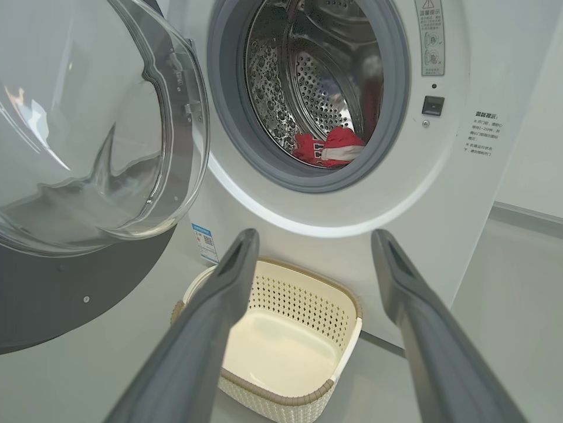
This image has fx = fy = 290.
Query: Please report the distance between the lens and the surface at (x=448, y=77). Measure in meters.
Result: Roughly 0.288 m
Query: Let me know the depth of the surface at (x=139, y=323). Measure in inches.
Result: Roughly 24.2 in
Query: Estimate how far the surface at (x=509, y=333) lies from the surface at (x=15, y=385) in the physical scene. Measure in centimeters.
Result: Roughly 93.8 cm
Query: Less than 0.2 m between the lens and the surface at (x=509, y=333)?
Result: No
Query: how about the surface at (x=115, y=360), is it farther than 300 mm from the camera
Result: Yes
